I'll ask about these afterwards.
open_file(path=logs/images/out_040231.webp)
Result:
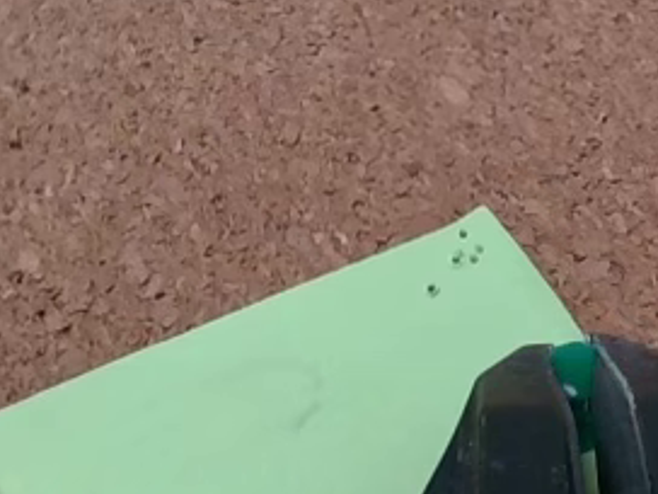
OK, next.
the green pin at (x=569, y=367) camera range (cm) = 9
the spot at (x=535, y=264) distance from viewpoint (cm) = 12
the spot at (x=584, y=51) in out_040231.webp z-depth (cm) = 15
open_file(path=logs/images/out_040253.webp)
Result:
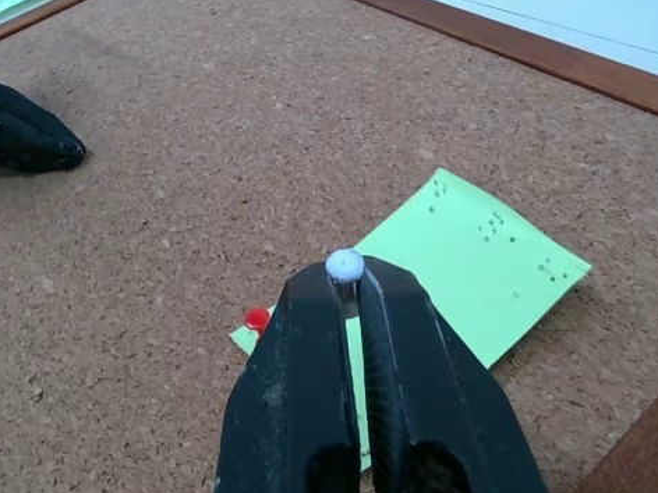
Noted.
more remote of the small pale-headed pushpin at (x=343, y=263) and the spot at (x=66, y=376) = spot at (x=66, y=376)
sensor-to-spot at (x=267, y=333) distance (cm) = 8
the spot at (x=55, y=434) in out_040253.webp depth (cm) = 14
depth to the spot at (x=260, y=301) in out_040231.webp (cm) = 12
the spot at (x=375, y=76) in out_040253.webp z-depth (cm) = 23
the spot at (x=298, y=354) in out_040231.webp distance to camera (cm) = 12
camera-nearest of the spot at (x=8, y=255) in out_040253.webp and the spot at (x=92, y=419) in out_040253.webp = spot at (x=92, y=419) in out_040253.webp
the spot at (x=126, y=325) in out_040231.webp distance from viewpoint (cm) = 12
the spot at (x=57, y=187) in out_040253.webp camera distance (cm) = 21
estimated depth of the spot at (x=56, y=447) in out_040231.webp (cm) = 11
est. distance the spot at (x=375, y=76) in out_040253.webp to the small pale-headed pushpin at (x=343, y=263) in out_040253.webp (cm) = 15
